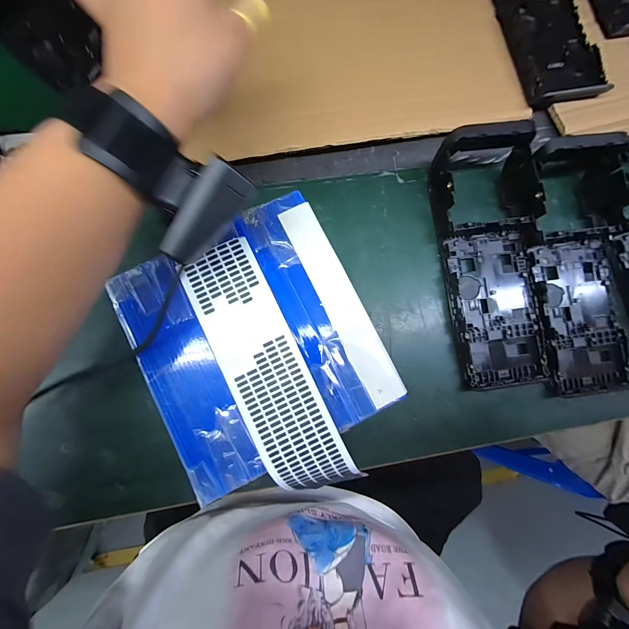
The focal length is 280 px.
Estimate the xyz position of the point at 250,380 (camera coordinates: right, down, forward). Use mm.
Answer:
(-53, 55, 234)

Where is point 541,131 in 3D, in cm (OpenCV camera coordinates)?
(22.8, -18.4, 28.2)

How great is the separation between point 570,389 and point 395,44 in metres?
0.393

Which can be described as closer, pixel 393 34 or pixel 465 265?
pixel 465 265

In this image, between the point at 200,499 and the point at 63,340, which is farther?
the point at 200,499

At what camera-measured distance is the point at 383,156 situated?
0.271 metres

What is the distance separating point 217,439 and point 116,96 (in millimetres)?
228

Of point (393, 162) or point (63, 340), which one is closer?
point (63, 340)

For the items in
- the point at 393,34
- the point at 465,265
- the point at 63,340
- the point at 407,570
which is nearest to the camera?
the point at 63,340

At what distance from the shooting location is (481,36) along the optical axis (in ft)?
0.958

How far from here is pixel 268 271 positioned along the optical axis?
0.806ft

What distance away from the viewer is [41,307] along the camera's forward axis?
0.155 m

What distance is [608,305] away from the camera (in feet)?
0.866

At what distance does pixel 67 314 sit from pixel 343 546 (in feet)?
0.830

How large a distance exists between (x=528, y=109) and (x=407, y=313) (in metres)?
0.237

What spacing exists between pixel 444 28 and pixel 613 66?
0.592 ft

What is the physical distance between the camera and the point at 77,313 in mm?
173

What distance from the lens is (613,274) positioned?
269 mm

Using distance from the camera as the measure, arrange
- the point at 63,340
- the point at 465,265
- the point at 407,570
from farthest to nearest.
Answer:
the point at 465,265, the point at 407,570, the point at 63,340

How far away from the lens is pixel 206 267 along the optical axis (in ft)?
0.798

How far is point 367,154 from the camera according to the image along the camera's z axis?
0.270 m

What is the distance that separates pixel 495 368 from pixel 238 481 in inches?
9.47

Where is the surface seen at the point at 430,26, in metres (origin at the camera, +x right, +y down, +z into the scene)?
(0.125, -0.312, 0.305)
